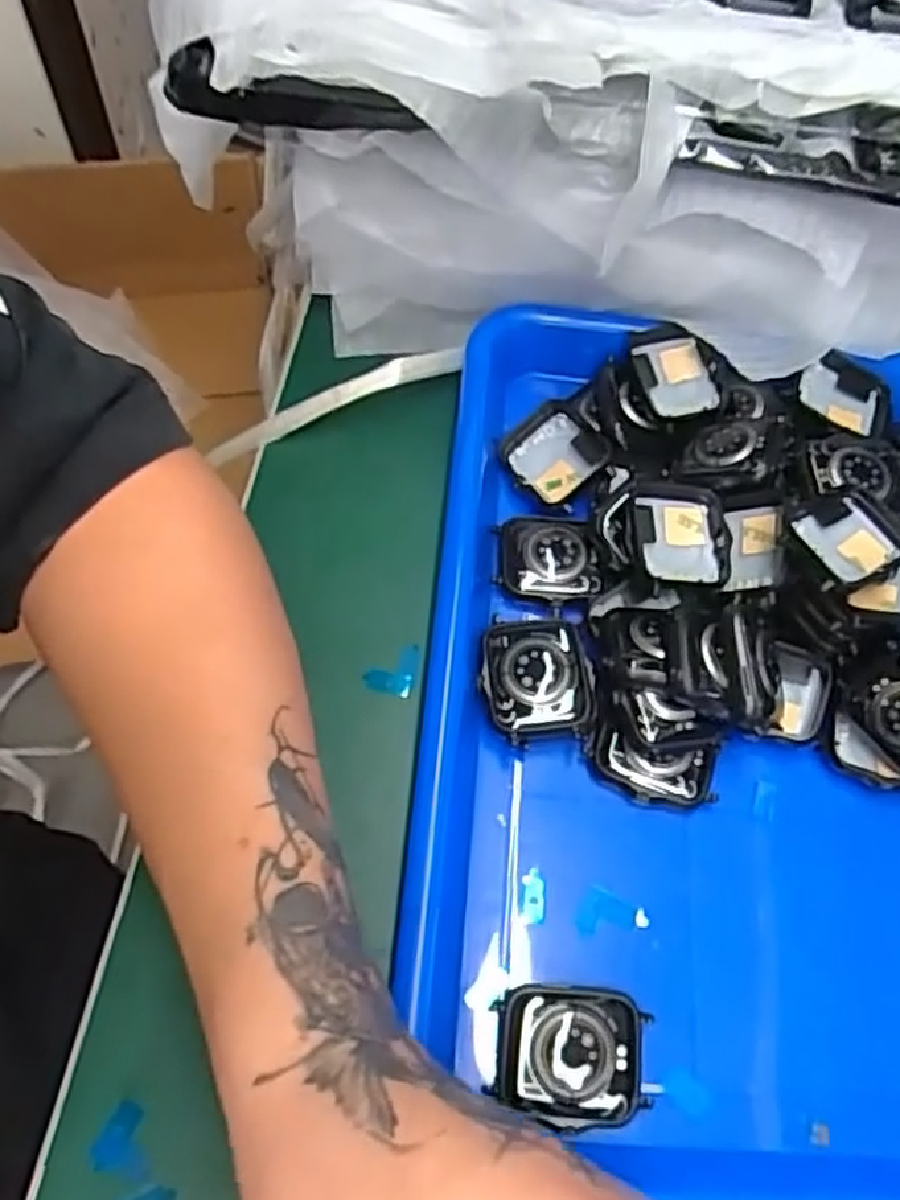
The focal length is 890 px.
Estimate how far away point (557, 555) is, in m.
0.344
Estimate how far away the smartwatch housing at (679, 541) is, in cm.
34.1
